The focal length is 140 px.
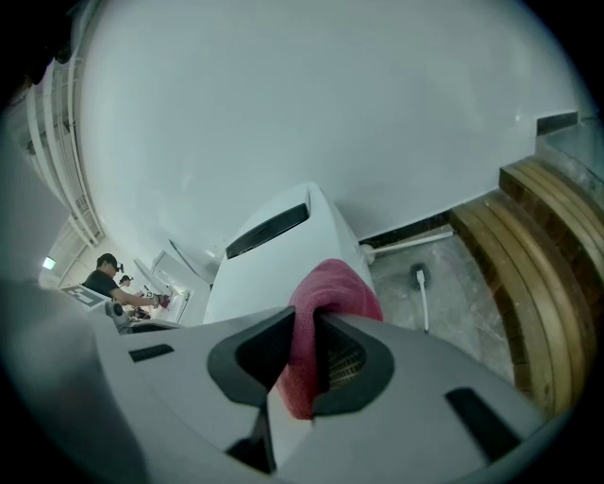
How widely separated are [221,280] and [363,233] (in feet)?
2.040

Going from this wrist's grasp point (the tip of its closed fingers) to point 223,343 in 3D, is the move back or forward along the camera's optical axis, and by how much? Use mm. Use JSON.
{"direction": "back", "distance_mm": 58}

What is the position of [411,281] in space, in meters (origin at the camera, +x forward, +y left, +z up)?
(0.483, -0.444, -0.170)

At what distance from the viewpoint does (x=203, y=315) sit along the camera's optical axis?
0.812 metres

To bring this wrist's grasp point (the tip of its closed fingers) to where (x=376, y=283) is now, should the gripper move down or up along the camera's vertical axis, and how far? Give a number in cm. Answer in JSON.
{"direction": "down", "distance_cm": 14.2}

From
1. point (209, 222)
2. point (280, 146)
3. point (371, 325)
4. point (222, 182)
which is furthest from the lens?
point (209, 222)

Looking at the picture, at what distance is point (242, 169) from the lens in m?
0.521

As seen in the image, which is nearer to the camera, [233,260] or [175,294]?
[233,260]

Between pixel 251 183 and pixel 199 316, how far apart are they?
0.943 metres

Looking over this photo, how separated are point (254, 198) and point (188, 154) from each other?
1.253ft

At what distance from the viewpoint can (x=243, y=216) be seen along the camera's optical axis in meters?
0.696

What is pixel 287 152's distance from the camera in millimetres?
456

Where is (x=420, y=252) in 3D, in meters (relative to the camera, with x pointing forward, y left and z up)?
(0.531, -0.530, -0.061)

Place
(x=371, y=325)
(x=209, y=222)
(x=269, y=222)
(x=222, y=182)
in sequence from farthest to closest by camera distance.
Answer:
1. (x=209, y=222)
2. (x=222, y=182)
3. (x=269, y=222)
4. (x=371, y=325)

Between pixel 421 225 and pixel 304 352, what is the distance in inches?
29.51

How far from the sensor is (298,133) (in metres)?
0.406

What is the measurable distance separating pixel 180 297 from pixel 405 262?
1.383 meters

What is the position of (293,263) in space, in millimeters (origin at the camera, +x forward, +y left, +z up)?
(241, 17, -41)

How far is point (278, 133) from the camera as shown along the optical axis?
1.353 ft

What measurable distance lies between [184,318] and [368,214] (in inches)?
48.36

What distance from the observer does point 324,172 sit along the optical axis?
1.605 feet

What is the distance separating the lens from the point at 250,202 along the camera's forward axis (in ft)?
2.073

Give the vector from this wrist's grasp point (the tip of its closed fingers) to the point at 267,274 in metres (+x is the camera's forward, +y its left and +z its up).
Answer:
(0.157, 0.061, -0.015)

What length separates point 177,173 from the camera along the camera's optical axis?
553mm

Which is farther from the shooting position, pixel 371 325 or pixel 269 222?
pixel 269 222

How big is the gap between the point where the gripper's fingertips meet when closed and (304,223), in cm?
18.7

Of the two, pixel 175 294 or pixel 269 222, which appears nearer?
pixel 269 222
